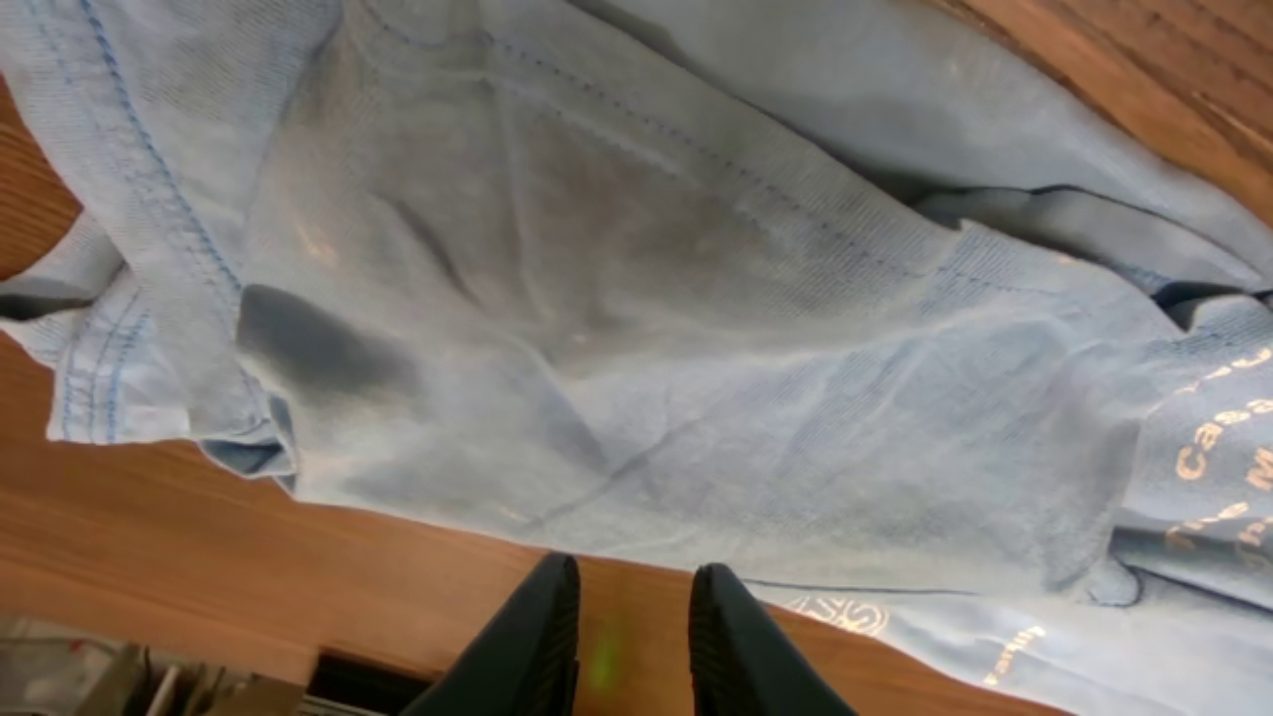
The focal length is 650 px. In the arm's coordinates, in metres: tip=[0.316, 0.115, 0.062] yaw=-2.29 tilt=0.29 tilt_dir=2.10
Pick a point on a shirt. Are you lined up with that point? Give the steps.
Shirt: at (657, 299)
Going straight down, the gripper lands at: (665, 307)
Offset right in the image ≈ -0.001 m
Offset up in the image ≈ 0.015 m
Image right, in the arm's axes = (cos(yaw), sin(yaw)) = (cos(-2.29), sin(-2.29)) = (-0.659, -0.752)
Image up, in the arm's axes = (-sin(yaw), cos(yaw)) = (0.752, -0.659)
Move = offset right × image right + offset up × image up = -0.001 × (-0.659, -0.752) + 0.015 × (0.752, -0.659) = (0.012, -0.009) m
New position = tip + move = (0.316, 0.115) + (0.012, -0.009) = (0.328, 0.106) m
Distance to move = √(0.012² + (-0.009)²) = 0.015 m
Lined up (within 0.02 m)? 0.015 < 0.02, so yes
